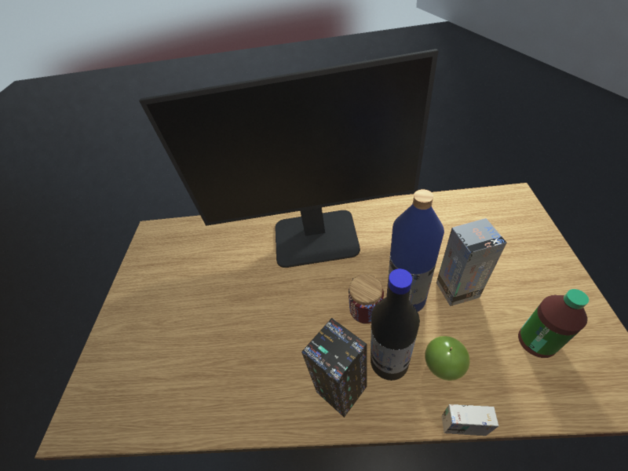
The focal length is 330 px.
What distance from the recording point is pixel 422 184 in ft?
7.581

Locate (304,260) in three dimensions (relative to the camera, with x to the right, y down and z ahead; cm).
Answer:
(-2.3, 6.3, 85.5)

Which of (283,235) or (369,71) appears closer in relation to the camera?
(369,71)

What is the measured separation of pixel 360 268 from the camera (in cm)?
83.1

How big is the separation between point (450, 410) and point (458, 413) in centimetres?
1.2

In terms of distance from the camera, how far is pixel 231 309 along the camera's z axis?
797mm

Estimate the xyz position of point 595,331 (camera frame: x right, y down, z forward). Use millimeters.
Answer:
(560, 191, 665)

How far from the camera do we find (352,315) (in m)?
0.733

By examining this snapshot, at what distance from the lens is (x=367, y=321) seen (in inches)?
28.24

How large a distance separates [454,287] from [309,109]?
1.512 feet

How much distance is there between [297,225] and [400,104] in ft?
1.408

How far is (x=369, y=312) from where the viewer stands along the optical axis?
68.6cm

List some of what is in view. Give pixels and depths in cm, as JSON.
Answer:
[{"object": "jar", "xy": [364, 297], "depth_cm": 66.9}, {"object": "bottle", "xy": [554, 323], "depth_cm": 56.4}, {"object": "monitor", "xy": [301, 147], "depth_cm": 68.9}]

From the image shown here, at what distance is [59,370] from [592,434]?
2.154 metres

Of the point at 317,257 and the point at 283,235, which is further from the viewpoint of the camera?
the point at 283,235

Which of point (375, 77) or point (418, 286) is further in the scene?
point (418, 286)

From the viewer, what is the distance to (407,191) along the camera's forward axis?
81.3cm

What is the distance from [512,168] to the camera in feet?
7.567
